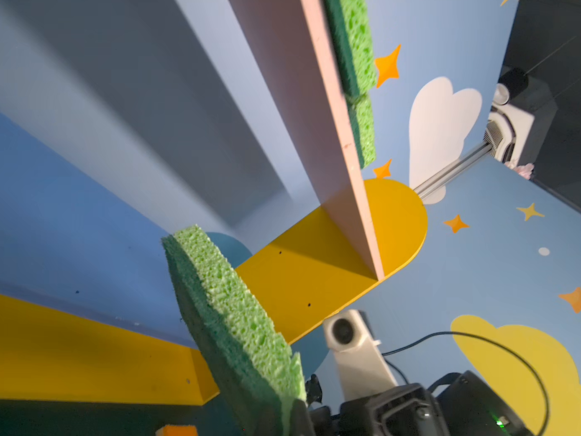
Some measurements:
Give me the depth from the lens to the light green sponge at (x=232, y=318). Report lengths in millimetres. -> 106 mm.
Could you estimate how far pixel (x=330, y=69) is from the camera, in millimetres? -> 202 mm.
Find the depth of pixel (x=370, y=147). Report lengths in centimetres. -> 26.8 cm.
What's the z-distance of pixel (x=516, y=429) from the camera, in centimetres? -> 21.2 cm.
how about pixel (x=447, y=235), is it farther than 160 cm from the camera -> No.
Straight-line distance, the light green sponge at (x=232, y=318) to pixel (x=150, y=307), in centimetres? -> 24.1 cm.
